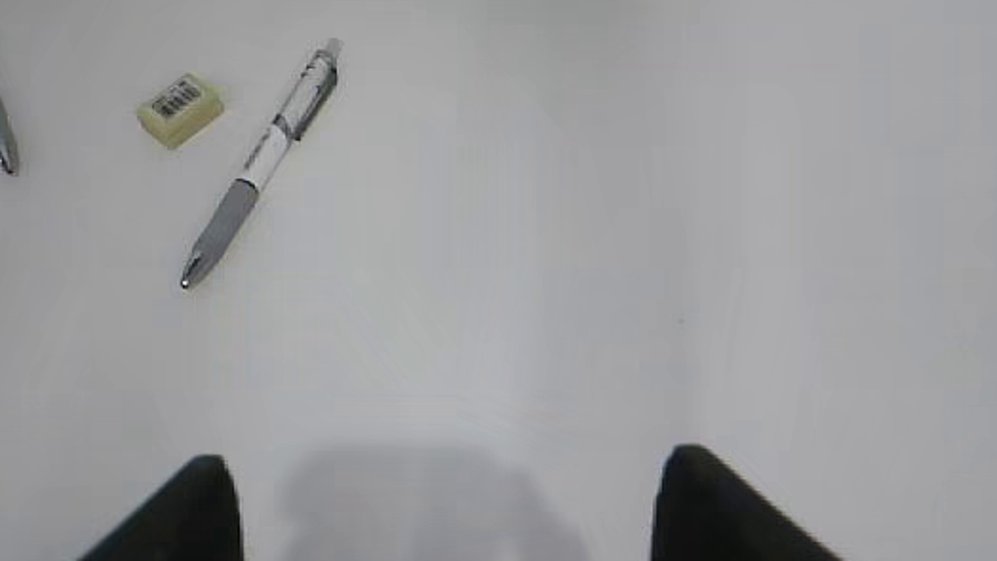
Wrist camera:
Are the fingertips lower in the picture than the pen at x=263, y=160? Yes.
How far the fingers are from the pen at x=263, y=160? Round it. It's 12 in.
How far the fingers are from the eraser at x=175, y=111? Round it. It's 13 in.
